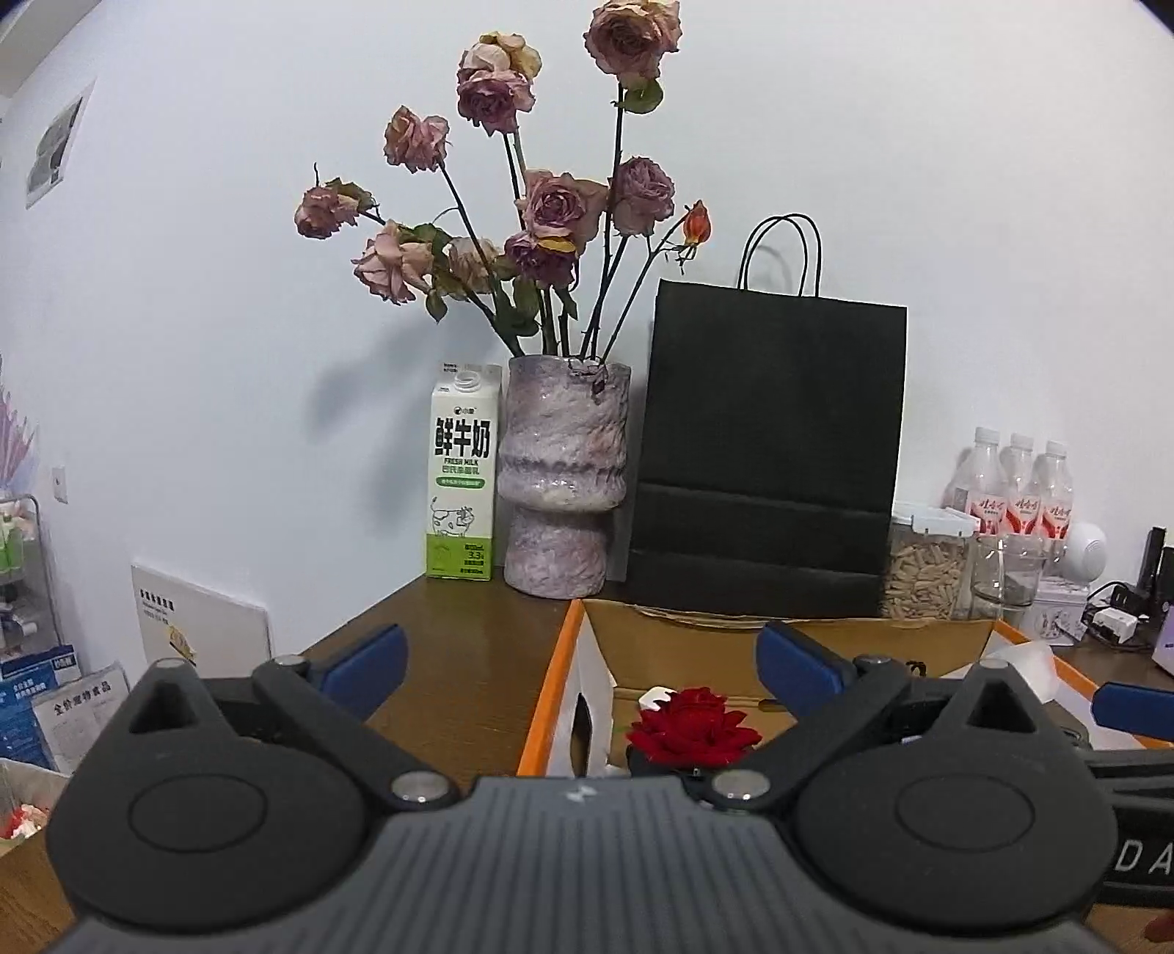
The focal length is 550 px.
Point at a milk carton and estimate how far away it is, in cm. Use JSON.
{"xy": [461, 478], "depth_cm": 57.1}
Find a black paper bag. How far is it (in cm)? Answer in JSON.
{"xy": [771, 448], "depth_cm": 49.8}
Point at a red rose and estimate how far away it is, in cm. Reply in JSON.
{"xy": [694, 726], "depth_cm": 21.5}
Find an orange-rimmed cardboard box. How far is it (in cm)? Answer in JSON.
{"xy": [557, 682], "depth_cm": 24.1}
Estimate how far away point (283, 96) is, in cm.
64.7
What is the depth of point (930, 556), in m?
0.477
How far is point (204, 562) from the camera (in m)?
0.800
